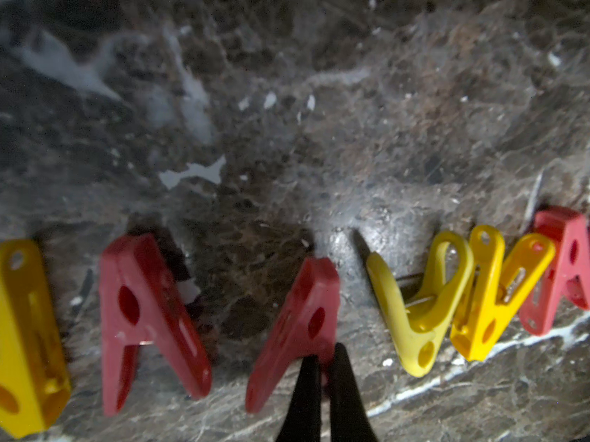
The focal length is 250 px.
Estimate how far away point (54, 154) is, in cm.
6.3
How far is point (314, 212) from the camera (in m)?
0.08
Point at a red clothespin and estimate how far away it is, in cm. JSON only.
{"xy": [297, 324], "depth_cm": 7.3}
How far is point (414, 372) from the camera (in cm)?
9.9
